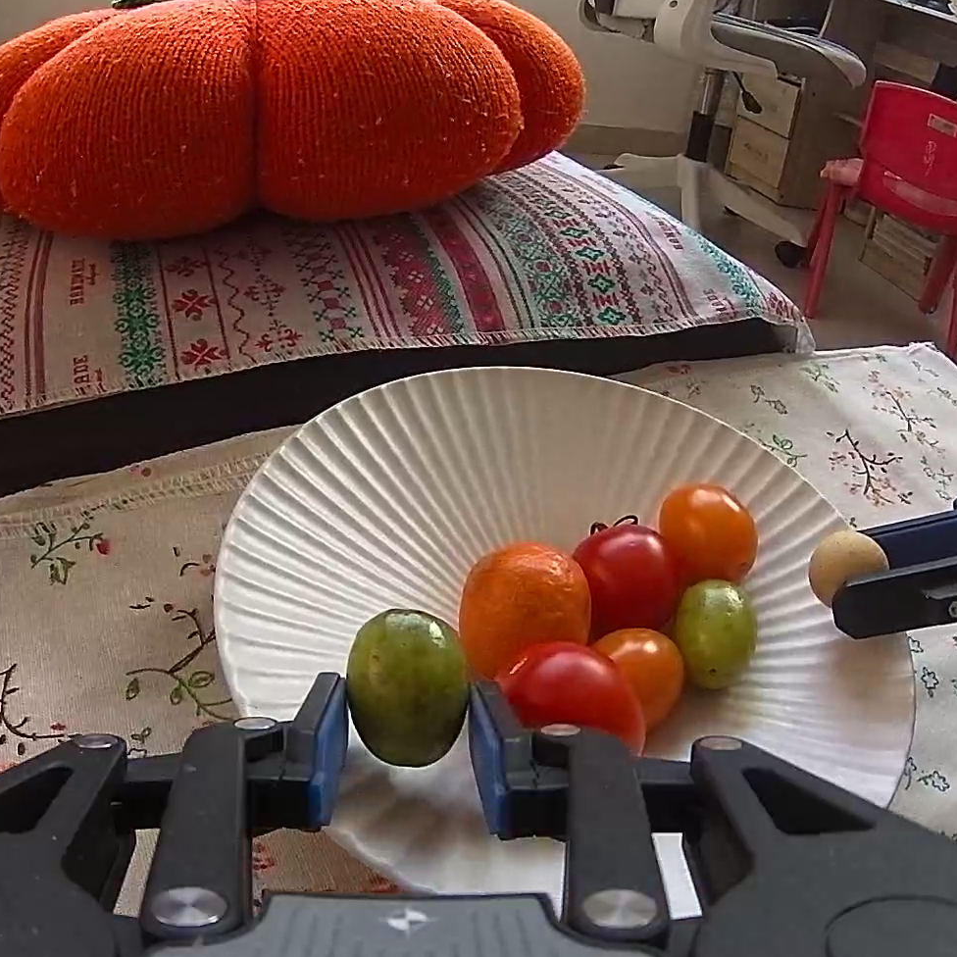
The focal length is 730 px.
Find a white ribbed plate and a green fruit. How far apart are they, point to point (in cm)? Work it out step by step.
White ribbed plate: pixel (376, 508), depth ≈ 23.7 cm
Green fruit: pixel (408, 663), depth ≈ 14.6 cm
Offset in the image plane ≈ 3.5 cm
Depth offset = 23.7 - 14.6 = 9.1 cm
Straight-line distance = √(offset in the image plane² + depth offset²) = √(3.5² + 9.1²) = 9.7 cm
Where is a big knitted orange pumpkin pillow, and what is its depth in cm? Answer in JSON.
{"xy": [305, 92], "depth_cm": 24.9}
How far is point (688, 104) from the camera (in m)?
1.937
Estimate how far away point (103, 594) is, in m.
0.232
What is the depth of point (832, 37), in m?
1.423
